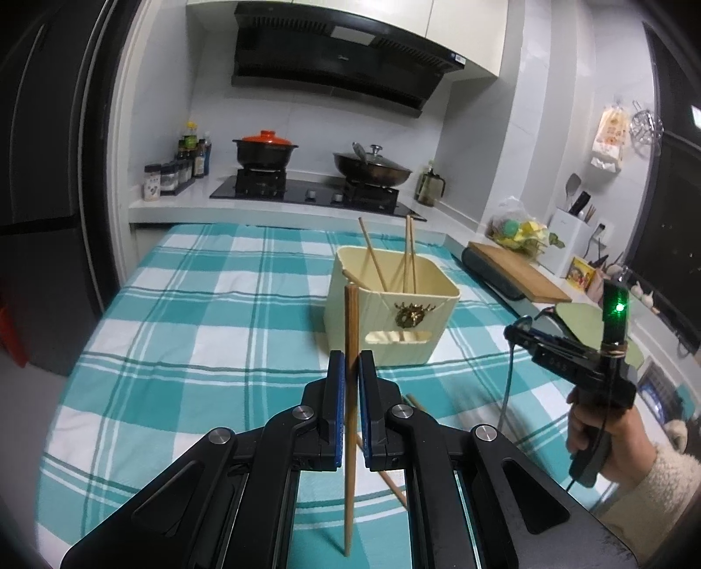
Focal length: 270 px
Is the spot at pixel (187, 203) nearer than 20 inches to the camera or not?
A. Yes
B. No
B
the camera and the spot at pixel (383, 112) less than 30 inches apart?
A. No
B. Yes
A
So which is further, the spot at pixel (188, 82) or the spot at pixel (293, 82)?
A. the spot at pixel (293, 82)
B. the spot at pixel (188, 82)
A
Please tell me the depth of the spot at pixel (388, 166) as seen from the camera.
A. 18.4 inches
B. 125.6 inches
C. 66.2 inches
D. 34.8 inches
D
How much distance separates the camera from the spot at pixel (125, 350)?
A. 10.6 inches
B. 34.6 inches
C. 19.2 inches
D. 62.5 inches
A
Depth reading at the spot at pixel (533, 117)?
A. 6.8 inches
B. 14.2 inches
C. 29.8 inches
C
Let me check the distance from the spot at pixel (187, 203) to the spot at pixel (533, 117).
A. 52.4 inches
B. 85.4 inches
A
